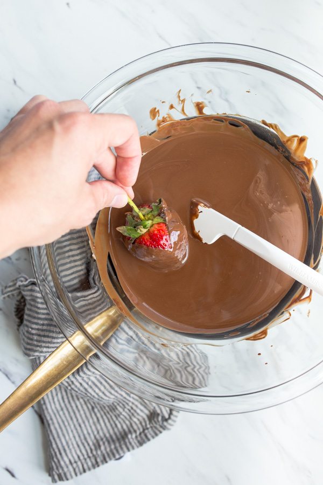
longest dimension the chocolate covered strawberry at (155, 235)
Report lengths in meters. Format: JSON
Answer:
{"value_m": 0.060}
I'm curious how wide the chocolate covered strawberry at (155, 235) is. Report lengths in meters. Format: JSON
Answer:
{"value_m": 0.042}
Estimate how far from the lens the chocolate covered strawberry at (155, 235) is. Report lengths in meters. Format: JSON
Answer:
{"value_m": 0.361}
